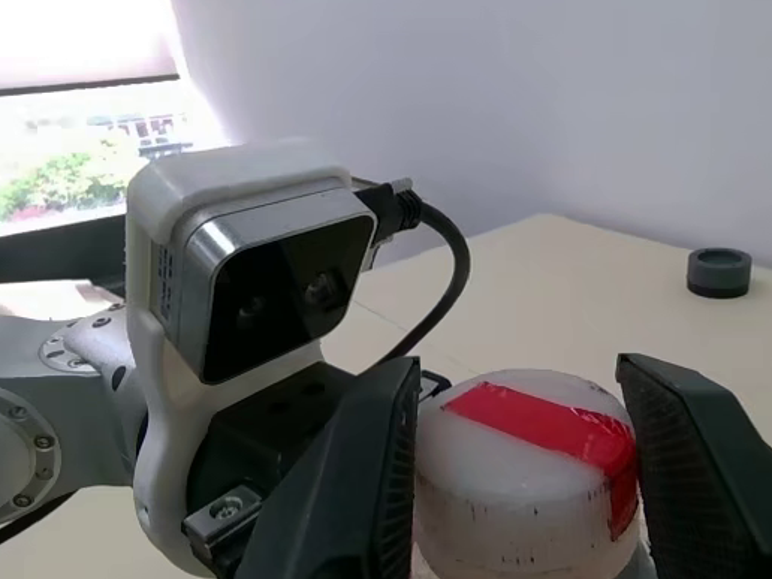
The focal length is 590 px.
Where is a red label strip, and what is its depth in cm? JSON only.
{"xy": [585, 436], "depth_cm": 8.8}
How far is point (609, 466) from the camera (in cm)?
8.3
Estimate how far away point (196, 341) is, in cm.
12.4
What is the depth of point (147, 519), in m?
0.157
